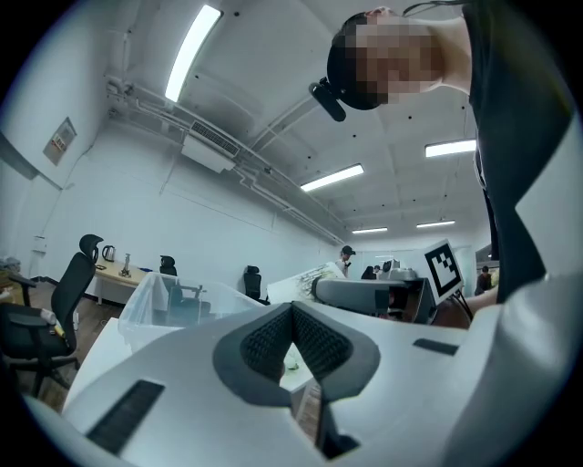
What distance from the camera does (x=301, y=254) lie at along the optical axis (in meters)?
4.323

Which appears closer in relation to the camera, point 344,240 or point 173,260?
point 173,260

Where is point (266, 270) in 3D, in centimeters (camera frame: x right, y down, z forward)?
(-63.4, 92.2, 330.1)

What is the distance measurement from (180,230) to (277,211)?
93.44 inches

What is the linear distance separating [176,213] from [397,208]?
600.2 cm

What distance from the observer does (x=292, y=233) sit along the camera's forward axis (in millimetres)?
4110

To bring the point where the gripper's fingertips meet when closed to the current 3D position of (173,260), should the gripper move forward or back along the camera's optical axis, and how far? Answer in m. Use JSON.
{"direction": "forward", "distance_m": 1.571}

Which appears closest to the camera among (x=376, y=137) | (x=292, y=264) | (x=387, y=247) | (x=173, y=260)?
(x=173, y=260)

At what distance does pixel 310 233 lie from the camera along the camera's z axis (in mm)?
4733

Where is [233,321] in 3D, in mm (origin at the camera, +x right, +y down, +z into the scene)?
(-36, 54, 72)

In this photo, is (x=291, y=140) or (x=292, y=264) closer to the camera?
(x=291, y=140)

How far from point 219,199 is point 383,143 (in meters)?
3.453

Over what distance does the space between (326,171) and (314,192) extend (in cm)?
101.0

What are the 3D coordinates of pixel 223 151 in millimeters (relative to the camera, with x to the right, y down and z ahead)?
(-1161, -1382, 1995)

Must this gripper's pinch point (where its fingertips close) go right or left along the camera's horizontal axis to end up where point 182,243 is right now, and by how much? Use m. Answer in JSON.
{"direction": "left", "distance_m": 1.940}

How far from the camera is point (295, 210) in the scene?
3457 mm

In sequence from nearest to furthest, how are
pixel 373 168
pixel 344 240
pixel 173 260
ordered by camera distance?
pixel 173 260
pixel 373 168
pixel 344 240

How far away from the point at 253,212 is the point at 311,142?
1994 millimetres

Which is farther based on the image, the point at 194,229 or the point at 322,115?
the point at 194,229

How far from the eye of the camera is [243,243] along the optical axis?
295.2 centimetres

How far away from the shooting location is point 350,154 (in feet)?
8.279

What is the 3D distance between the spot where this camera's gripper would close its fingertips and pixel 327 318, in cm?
3.7

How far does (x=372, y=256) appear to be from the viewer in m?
4.903

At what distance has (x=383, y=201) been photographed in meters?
3.922

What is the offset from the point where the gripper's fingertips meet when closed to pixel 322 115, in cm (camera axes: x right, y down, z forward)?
(47.9, -197.7, 170.2)

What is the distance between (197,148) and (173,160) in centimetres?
64.6

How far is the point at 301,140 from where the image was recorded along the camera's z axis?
2378 mm
